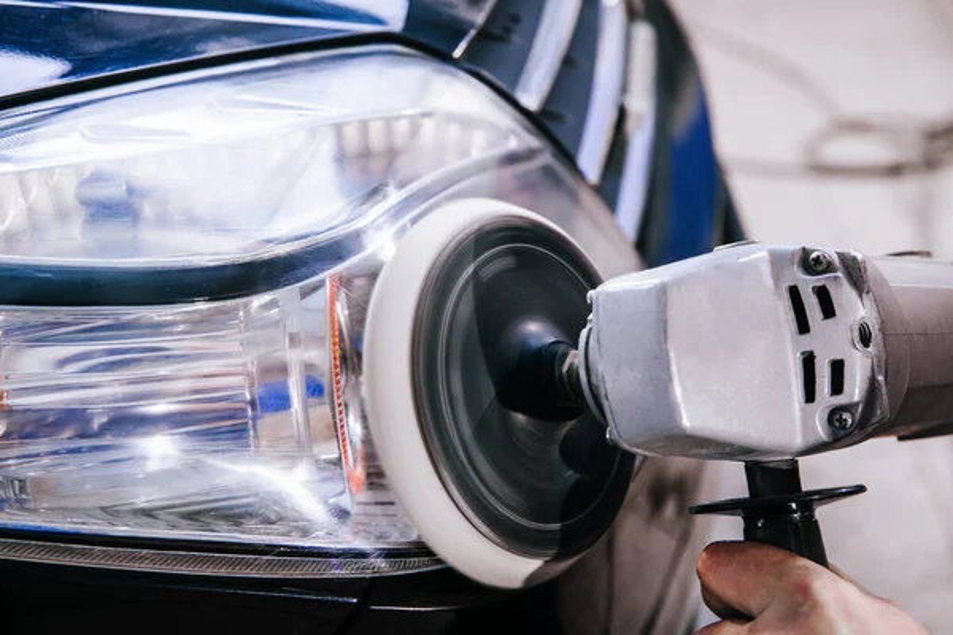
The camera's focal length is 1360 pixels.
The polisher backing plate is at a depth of 625 millimetres.
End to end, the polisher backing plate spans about 180 millimetres.
